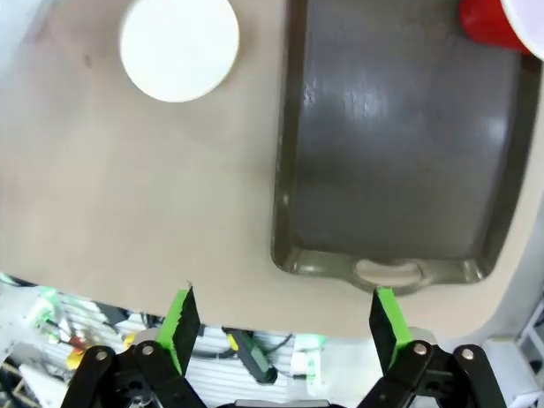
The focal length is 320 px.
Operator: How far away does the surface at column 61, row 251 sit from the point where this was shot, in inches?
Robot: 17
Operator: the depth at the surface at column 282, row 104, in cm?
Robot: 29
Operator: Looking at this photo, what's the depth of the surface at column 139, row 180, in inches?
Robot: 14
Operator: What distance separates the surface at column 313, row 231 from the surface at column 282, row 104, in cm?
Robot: 15
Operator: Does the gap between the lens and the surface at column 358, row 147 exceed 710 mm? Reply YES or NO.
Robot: NO
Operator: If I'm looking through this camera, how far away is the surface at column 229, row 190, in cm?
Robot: 36
